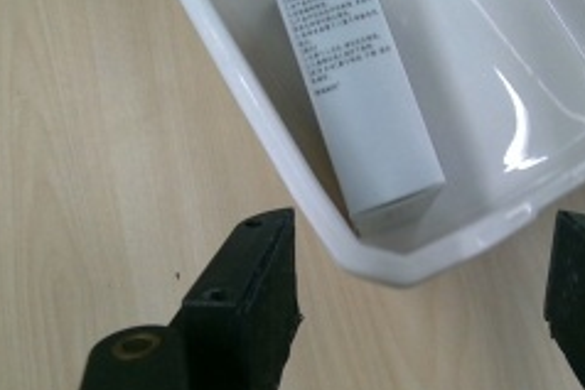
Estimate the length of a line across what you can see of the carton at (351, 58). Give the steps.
Actual size ≈ 3.4 cm
Edge pixels: (303, 75), (394, 44)
Apparent size = √((394 - 303)² + (75 - 44)²) = 96 px
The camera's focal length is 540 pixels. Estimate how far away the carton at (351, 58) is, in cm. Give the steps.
Depth = focal length · actual size / apparent size = 540 · 3.4 / 96 = 19.1 cm
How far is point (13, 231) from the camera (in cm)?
26.8
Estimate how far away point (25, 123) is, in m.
0.276
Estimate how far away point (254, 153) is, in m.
0.277
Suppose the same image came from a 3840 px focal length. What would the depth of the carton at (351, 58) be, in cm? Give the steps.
Depth = focal length · actual size / apparent size = 3840 · 3.4 / 96 = 136.0 cm
